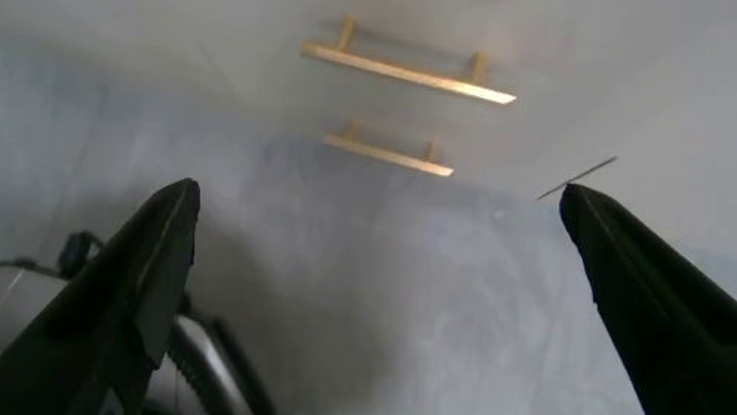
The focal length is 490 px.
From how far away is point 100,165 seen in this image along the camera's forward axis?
0.748m

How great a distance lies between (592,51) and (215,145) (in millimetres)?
581

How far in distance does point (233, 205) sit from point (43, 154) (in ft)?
1.042

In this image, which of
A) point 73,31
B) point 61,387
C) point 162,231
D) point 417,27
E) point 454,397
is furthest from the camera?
point 454,397

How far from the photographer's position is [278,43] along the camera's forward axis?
0.411m

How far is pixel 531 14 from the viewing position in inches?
11.52

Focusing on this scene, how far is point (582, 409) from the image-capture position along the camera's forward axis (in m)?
0.740

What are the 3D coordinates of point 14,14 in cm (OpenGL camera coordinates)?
(-37.5, 20.5, -49.9)

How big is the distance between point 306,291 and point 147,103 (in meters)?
0.393

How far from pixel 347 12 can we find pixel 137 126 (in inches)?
21.54

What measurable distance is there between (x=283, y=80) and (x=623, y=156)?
0.332 m

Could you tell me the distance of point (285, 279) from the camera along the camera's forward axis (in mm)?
746

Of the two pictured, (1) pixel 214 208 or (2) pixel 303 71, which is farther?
(1) pixel 214 208

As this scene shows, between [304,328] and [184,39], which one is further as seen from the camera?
[304,328]

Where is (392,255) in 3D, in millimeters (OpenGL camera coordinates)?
(36, -74, -753)

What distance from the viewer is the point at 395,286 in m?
0.748

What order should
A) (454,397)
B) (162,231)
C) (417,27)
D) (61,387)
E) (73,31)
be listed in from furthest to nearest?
(454,397), (73,31), (417,27), (162,231), (61,387)

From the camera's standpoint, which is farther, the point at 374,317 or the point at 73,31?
the point at 374,317

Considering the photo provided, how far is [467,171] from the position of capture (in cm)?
63.1

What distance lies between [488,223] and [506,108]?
0.365 meters

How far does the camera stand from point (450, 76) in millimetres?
390

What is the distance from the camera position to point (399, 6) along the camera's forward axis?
0.317 metres

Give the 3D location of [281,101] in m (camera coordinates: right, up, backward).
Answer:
(-0.099, 0.120, -0.550)
